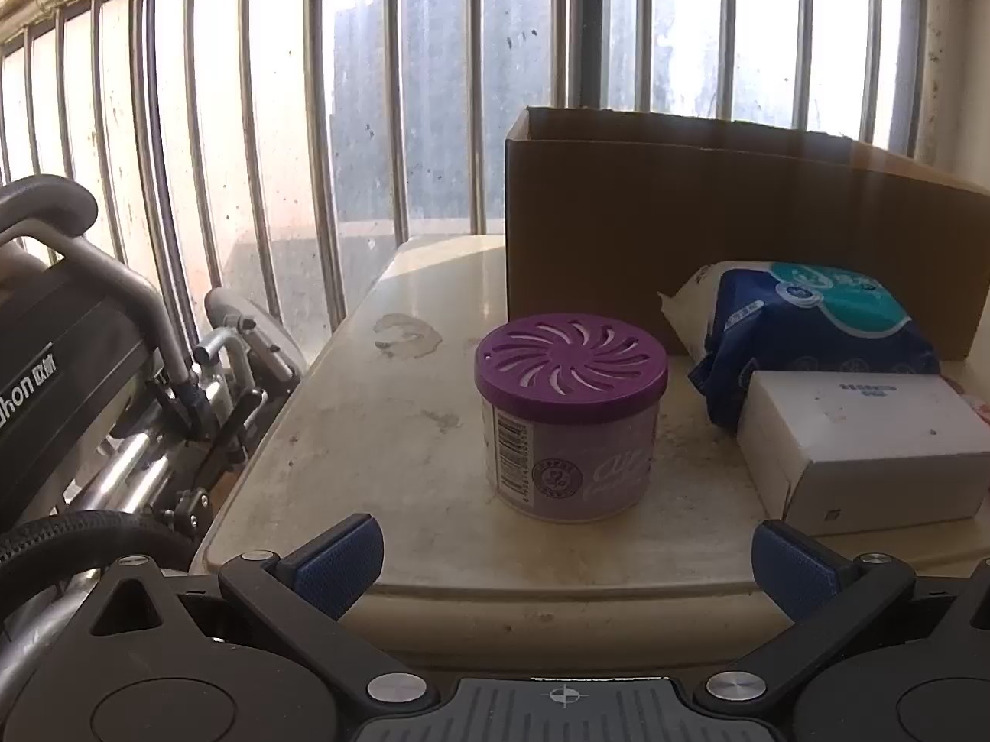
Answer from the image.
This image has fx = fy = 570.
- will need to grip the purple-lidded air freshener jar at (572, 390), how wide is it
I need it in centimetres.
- about 6.2 centimetres
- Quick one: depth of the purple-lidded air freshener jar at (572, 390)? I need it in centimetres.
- about 19.2 centimetres
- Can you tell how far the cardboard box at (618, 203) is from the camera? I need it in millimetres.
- about 279 millimetres
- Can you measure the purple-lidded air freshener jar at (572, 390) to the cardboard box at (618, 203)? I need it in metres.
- about 0.131 metres
